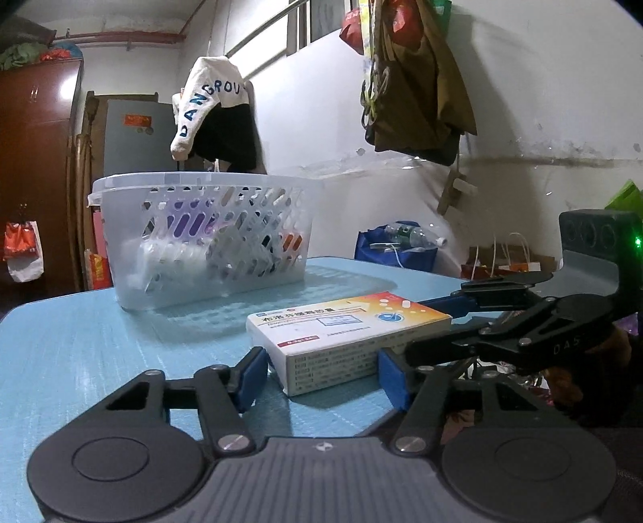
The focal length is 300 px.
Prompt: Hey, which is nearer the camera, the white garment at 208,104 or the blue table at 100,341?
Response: the blue table

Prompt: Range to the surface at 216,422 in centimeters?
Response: around 6.7 centimeters

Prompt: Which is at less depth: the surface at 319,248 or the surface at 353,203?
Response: the surface at 353,203

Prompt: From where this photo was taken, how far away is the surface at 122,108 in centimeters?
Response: around 188.7 centimeters

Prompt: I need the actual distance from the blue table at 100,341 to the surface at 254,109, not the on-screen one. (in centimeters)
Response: around 158.6 centimeters

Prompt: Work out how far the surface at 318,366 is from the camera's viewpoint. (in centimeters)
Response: around 14.2 centimeters

